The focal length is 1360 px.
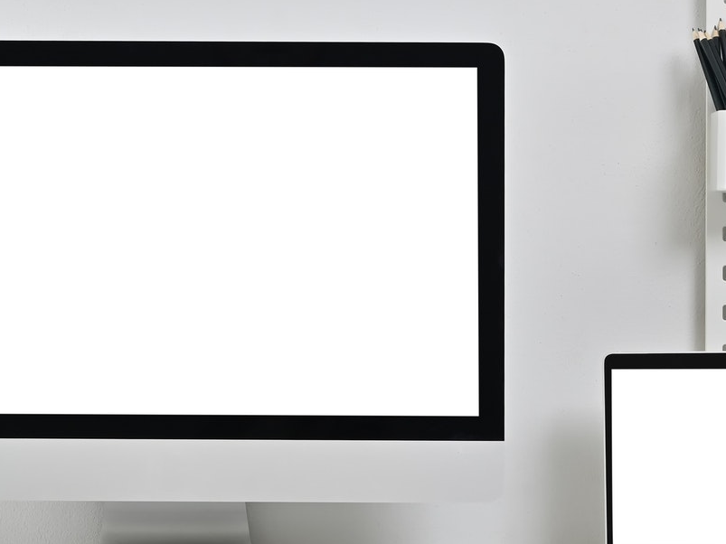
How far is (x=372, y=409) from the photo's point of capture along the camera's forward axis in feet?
4.61

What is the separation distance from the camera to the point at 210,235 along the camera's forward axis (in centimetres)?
142

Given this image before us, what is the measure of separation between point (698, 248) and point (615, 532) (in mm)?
377

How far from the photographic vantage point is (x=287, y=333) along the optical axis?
55.8 inches

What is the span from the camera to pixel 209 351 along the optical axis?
1418 millimetres

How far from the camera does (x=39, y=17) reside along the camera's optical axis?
1.64m

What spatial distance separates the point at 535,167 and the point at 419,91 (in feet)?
0.88

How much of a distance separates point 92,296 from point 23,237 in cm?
10

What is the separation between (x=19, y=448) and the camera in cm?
142

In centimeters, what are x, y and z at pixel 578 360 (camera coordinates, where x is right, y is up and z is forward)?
(26, -11, 163)

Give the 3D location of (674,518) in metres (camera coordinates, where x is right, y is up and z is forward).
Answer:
(0.34, -0.27, 1.45)

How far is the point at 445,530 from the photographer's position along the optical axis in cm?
162

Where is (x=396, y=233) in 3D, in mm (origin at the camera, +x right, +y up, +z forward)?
(35, 40, 1415)

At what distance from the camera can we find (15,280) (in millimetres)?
1429

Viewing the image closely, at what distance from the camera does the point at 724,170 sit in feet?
4.98

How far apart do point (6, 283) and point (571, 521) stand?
28.0 inches

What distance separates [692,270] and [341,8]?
0.53m

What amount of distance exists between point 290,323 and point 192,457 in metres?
0.17
